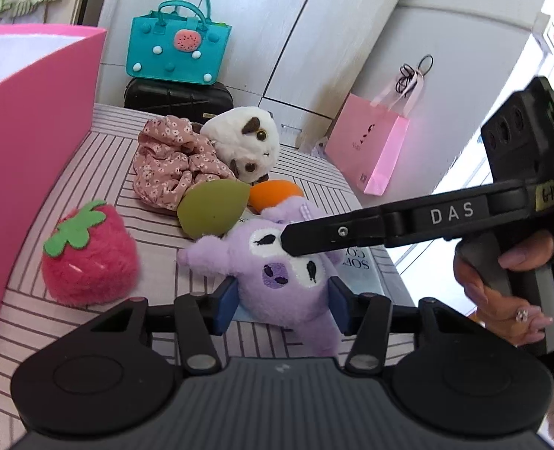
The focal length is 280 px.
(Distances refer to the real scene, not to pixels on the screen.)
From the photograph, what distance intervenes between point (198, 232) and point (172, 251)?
24 millimetres

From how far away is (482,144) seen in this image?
1.810 feet

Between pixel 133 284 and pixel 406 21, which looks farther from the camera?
pixel 406 21

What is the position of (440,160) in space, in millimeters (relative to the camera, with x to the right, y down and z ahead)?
(436, -171, 637)

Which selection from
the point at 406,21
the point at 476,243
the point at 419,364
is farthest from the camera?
the point at 406,21

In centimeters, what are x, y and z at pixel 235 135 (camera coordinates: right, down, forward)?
(-3.7, -8.0, 23.7)

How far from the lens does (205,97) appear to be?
2.538ft

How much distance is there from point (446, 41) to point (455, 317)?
94.5 cm

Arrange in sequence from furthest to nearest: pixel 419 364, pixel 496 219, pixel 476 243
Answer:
1. pixel 476 243
2. pixel 496 219
3. pixel 419 364

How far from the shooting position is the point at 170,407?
0.042 meters

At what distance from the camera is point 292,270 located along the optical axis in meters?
0.151

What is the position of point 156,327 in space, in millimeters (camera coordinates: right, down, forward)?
(-43, 37, 89)

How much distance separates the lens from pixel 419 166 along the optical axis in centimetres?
70.7

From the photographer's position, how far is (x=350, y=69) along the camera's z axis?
1.005 metres

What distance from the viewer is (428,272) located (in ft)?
2.967

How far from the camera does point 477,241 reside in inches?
5.22

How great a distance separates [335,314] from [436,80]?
847mm

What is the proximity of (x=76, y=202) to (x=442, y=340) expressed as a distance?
23.7cm

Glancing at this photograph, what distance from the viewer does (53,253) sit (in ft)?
0.348

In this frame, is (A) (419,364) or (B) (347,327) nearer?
(A) (419,364)

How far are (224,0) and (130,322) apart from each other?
3.357 feet

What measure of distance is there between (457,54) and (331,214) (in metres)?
0.735

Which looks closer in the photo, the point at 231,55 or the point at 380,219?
the point at 380,219
